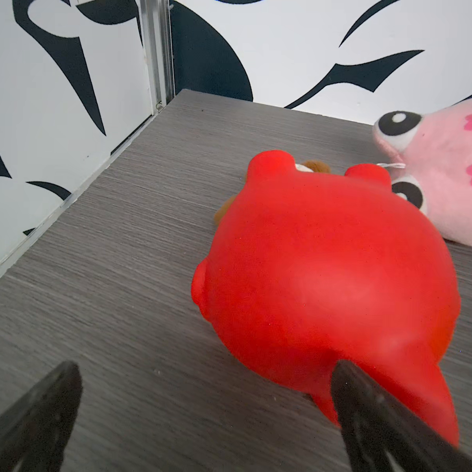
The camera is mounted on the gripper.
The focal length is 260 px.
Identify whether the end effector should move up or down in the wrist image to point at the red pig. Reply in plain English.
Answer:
Up, in its own frame.
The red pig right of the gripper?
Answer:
yes
